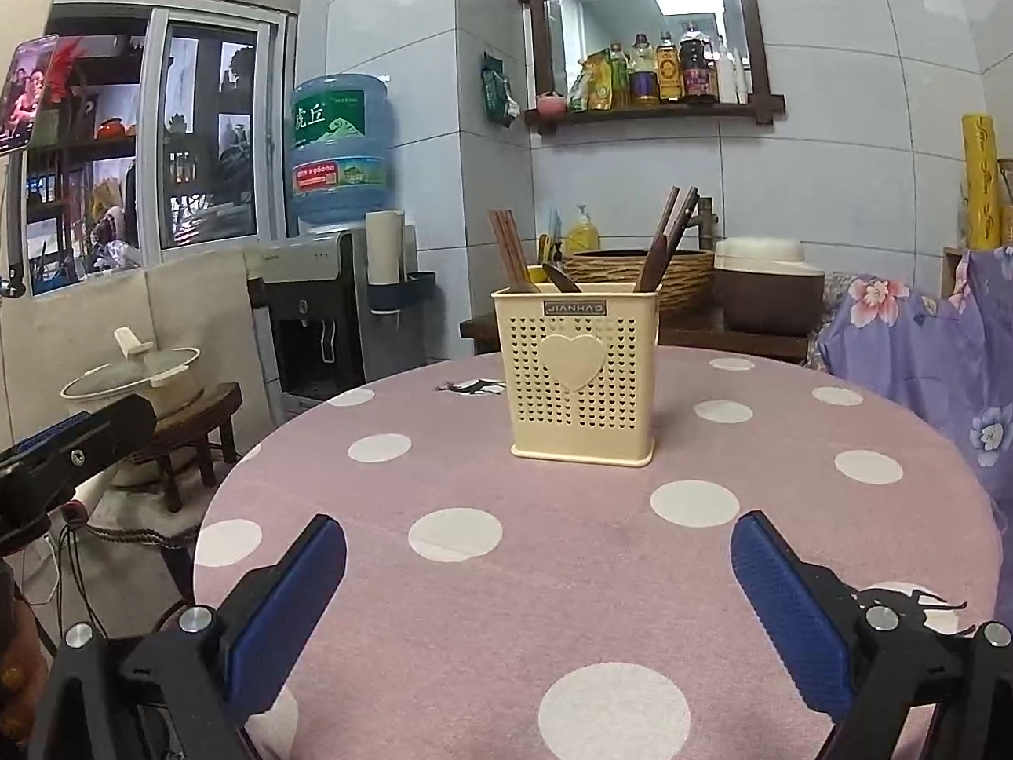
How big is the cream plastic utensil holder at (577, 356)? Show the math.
True span ≈ 13.1 cm
Opposite edges: (504, 370), (653, 375)
Apparent span = √((653 − 504)² + (375 − 370)²) = 149 px
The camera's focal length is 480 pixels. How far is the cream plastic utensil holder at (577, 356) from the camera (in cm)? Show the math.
Distance = focal length × true span ÷ apparent span = 480 × 13.1 ÷ 149 = 42.2 cm
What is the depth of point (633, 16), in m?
1.149
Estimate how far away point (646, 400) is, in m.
0.404
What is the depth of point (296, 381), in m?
1.183
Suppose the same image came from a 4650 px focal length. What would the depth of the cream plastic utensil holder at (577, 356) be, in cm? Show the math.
Distance = focal length × true span ÷ apparent span = 4650 × 13.1 ÷ 149 = 408.8 cm
